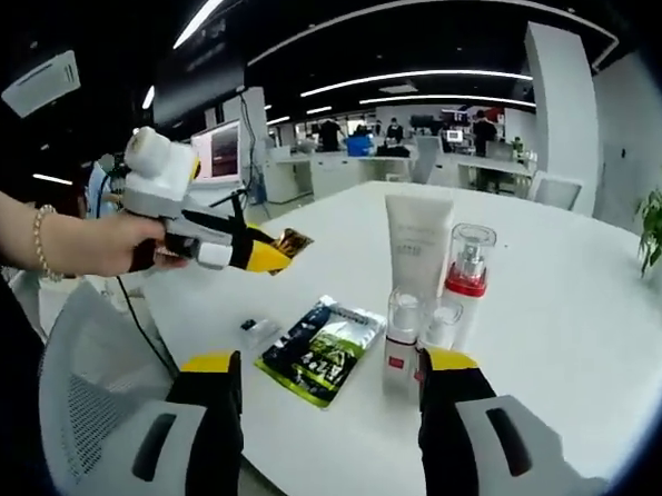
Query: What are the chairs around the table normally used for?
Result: Sitting on
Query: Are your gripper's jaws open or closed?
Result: Open
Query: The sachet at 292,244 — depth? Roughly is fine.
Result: 271 mm.
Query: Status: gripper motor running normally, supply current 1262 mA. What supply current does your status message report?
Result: The status message reports a supply current of 1262 mA.
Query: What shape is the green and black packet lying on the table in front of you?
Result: Flat and rectangular
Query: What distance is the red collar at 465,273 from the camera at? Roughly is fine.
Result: 172 mm.
